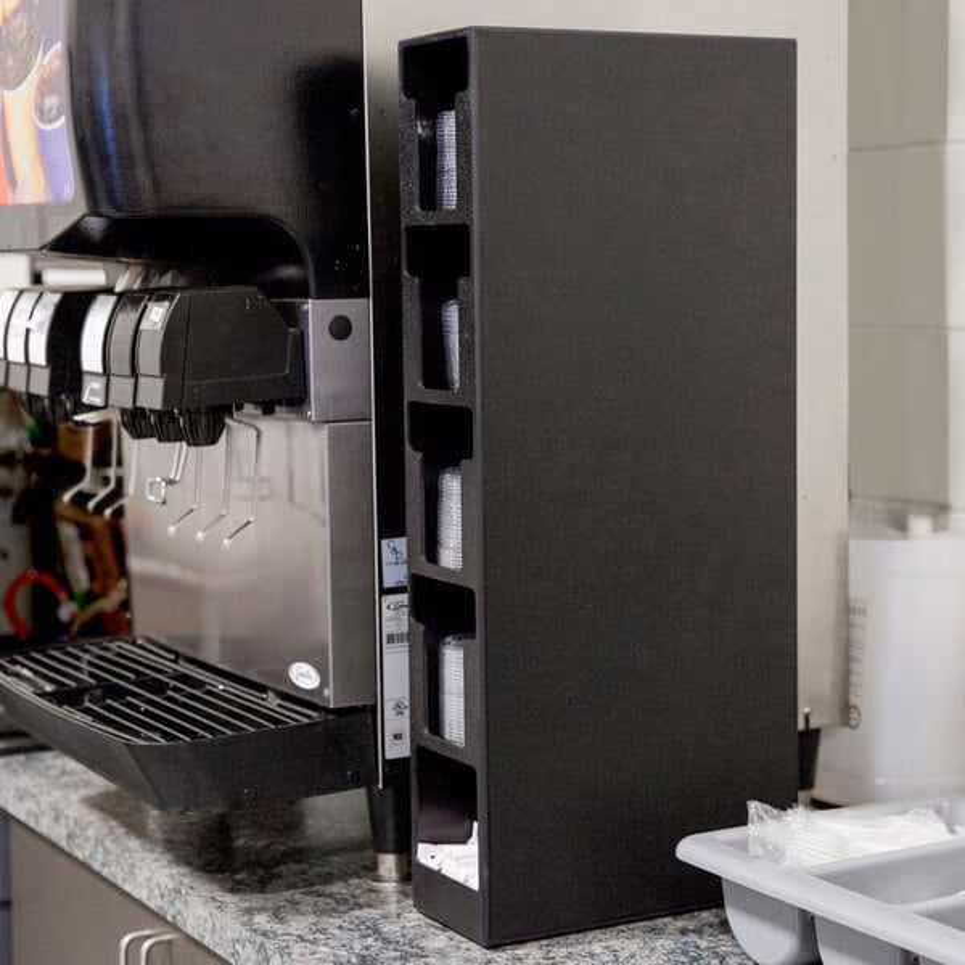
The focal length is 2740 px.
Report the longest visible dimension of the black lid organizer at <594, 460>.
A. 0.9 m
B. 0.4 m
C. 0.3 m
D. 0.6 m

D

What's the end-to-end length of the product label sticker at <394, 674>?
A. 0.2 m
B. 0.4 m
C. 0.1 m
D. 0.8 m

C

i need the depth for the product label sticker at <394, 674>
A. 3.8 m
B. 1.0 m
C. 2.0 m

C

